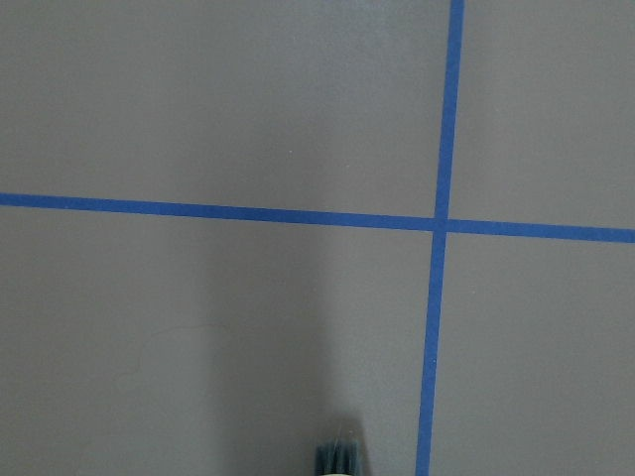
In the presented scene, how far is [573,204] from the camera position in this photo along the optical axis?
330 millimetres

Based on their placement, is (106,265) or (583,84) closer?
(583,84)

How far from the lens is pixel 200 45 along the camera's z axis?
34.8 centimetres

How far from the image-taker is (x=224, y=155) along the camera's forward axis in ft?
1.150

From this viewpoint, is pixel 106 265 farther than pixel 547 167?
Yes

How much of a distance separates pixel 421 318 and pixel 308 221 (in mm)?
112

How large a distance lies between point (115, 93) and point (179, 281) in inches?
6.05

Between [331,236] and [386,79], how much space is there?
122 millimetres

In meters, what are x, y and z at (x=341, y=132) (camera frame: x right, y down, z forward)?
(0.017, -0.078, 0.342)

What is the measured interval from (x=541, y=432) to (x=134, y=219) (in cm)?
34.8

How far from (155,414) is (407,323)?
0.694ft

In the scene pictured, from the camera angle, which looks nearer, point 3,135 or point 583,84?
point 583,84

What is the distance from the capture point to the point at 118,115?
1.168ft

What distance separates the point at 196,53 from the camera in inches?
13.72

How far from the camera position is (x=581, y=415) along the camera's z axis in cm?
33.6

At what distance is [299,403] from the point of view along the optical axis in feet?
1.163

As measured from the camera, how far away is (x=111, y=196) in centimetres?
36.0

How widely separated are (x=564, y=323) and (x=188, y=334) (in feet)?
0.928

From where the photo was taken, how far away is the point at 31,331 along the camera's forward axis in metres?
0.370

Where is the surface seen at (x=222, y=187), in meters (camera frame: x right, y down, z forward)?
(-0.074, -0.037, 0.352)

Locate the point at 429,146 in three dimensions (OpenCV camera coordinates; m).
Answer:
(0.081, -0.066, 0.337)
